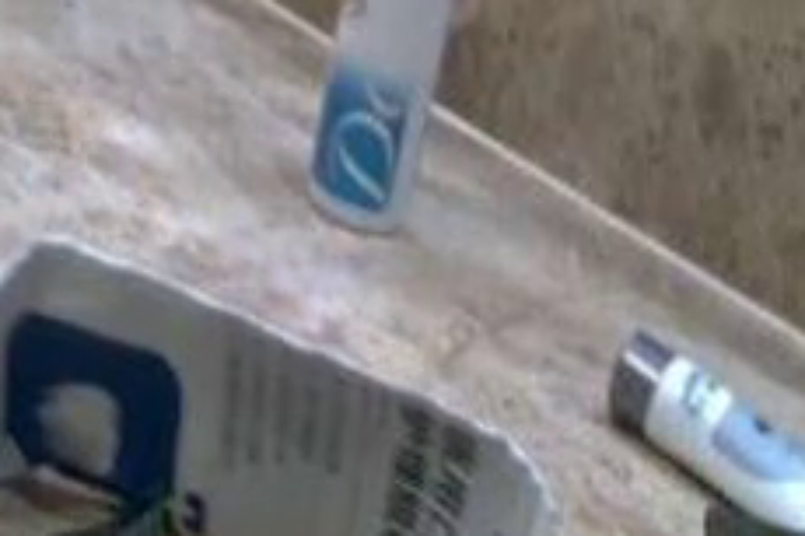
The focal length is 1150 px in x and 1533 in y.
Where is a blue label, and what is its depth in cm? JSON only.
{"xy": [362, 141], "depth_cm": 40.7}
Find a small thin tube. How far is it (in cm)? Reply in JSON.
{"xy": [761, 457], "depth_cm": 32.7}
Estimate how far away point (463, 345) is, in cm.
36.7
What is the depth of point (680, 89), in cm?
48.7
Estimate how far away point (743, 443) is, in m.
0.329
